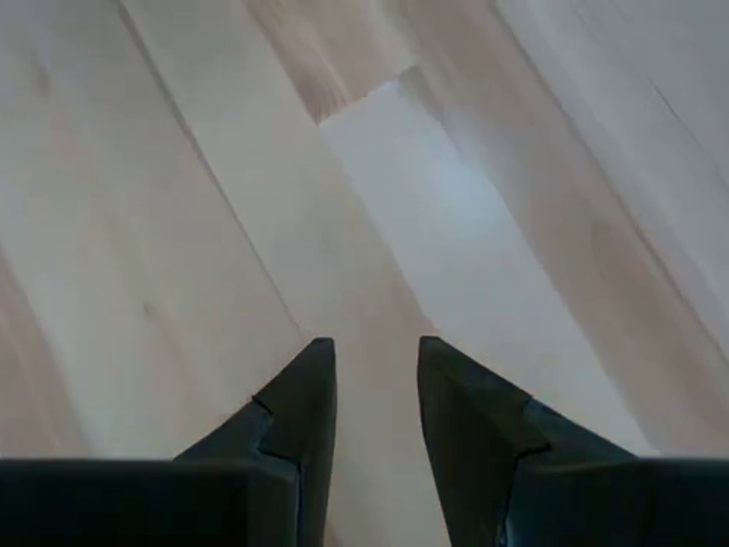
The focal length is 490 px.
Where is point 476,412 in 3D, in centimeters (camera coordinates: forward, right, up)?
(7.2, 1.6, -2.0)

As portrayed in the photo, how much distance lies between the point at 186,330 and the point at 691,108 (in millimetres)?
197

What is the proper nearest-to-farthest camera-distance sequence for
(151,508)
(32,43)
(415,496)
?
1. (151,508)
2. (415,496)
3. (32,43)

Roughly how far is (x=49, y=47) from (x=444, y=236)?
18.2 centimetres

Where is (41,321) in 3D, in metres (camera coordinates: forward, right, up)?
(0.188, -0.131, -0.019)

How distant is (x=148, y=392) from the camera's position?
7.21 inches

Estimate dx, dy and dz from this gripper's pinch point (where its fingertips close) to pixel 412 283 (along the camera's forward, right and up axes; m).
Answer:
(0.070, 0.015, 0.016)

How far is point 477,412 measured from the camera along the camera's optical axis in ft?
0.235

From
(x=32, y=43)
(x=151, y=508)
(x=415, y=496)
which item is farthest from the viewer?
(x=32, y=43)

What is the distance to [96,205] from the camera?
190 millimetres

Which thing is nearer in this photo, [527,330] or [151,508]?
[151,508]

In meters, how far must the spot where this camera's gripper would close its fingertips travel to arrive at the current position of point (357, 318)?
0.071

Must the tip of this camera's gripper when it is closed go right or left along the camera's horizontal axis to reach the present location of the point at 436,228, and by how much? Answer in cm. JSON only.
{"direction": "right", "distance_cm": 2.4}

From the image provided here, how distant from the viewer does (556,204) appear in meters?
0.178

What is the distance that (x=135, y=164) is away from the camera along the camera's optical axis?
190 millimetres

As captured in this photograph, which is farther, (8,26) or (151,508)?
(8,26)

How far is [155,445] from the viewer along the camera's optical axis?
0.181m

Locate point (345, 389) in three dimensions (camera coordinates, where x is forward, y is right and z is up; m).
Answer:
(0.178, -0.007, -0.042)

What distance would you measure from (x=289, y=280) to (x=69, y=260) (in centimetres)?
9.2

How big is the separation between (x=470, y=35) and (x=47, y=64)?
0.172 metres

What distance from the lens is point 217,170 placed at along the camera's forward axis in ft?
0.616

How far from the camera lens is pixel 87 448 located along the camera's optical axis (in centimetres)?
18.3

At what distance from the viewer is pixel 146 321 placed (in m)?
0.185

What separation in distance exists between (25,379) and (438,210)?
0.578ft

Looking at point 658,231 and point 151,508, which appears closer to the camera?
point 151,508

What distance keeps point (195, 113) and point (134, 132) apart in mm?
27

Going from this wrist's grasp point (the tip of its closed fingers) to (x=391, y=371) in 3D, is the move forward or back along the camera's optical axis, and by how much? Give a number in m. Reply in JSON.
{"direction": "forward", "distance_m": 0.068}
